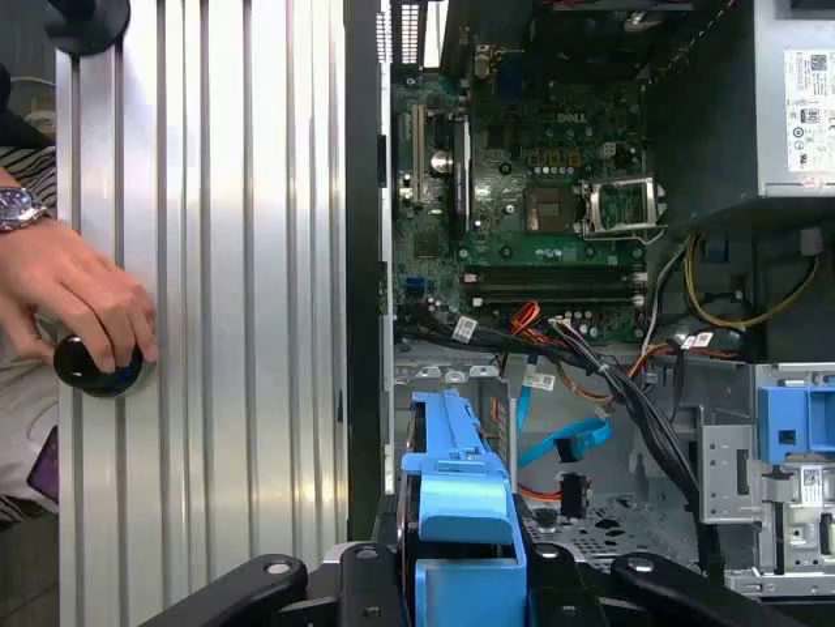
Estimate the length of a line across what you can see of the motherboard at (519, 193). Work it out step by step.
Real size ≈ 20.8 cm
Endpoints: (509, 316), (528, 85)
Apparent size = √((528 − 509)² + (316 − 85)²) = 232 px
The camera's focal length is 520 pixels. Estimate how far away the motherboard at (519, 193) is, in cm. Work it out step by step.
Depth = focal length × real size ÷ apparent size = 520 × 20.8 ÷ 232 = 46.6 cm
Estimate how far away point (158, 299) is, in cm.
47.1
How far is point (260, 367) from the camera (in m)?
0.473
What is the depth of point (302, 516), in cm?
47.3
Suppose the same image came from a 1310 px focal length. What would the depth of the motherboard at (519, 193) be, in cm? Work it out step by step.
Depth = focal length × real size ÷ apparent size = 1310 × 20.8 ÷ 232 = 117.4 cm
